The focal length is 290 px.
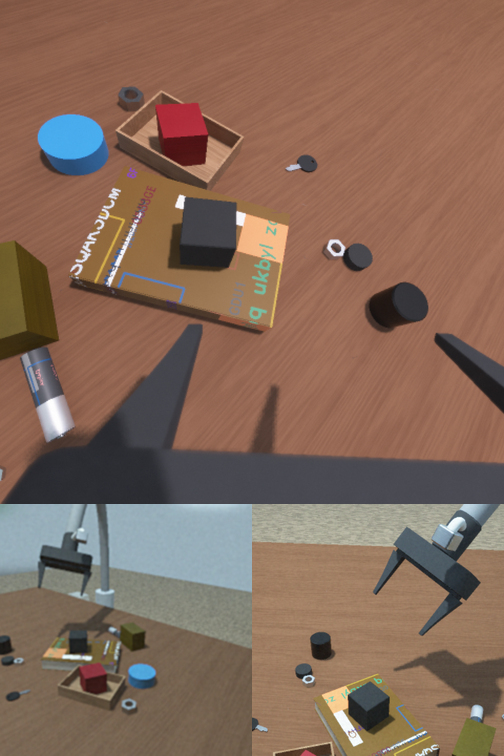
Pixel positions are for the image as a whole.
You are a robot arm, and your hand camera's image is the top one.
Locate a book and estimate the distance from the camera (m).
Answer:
(153, 267), 0.251 m

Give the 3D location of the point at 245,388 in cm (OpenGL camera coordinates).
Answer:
(-0.6, -12.0, -25.2)

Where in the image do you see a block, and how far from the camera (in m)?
(208, 232), 0.227 m

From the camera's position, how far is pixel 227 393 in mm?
247

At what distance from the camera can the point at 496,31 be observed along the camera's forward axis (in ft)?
2.18

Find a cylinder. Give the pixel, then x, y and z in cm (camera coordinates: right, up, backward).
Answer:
(399, 306), at (13.9, -5.1, -27.3)

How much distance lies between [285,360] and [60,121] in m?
0.33

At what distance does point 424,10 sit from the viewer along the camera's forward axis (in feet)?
2.08

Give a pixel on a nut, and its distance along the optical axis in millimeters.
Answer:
(337,247), 328 millimeters

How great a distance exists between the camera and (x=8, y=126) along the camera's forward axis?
0.30m

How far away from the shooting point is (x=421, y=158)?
42.9cm

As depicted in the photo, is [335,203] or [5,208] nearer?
[5,208]

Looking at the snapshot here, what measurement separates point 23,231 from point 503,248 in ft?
1.85

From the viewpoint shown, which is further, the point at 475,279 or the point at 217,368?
the point at 475,279

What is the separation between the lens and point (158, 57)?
0.40 m

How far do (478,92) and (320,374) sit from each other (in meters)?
0.60

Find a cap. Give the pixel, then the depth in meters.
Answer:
[357, 257], 0.319 meters

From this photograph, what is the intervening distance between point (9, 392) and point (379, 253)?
375 millimetres

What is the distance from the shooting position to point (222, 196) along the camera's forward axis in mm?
296

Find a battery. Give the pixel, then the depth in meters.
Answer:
(47,393), 0.204 meters

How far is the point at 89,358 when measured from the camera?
23.4cm

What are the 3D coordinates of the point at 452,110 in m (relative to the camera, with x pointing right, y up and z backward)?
(0.344, 0.244, -0.500)
